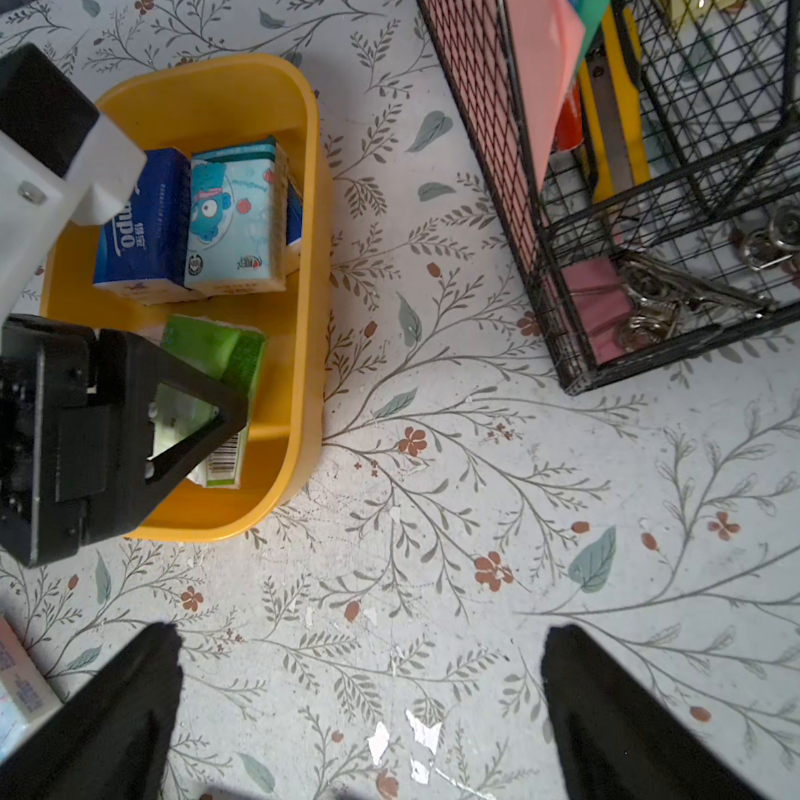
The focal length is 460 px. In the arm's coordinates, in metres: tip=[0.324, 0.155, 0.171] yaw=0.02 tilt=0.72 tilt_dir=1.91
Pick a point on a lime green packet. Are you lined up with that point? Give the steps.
Lime green packet: at (221, 349)
Where the gripper would land if lowered straight down: (448, 553)
Gap right in the image ≈ -0.095 m
Gap up in the image ≈ 0.092 m
Image right, in the arm's axes = (cos(yaw), sin(yaw)) = (cos(0.02), sin(0.02)) = (1.000, 0.020)
Image up, in the arm's axes = (-sin(yaw), cos(yaw)) = (-0.020, 1.000)
Move = gap right × image right + gap up × image up = -0.095 × (1.000, 0.020) + 0.092 × (-0.020, 1.000) = (-0.097, 0.090) m
New position = tip + move = (0.324, 0.155) + (-0.097, 0.090) = (0.227, 0.245) m
Distance to move = √((-0.097)² + 0.090²) = 0.132 m
Lined up (within 0.02 m)? 0.132 ≥ 0.02, so no
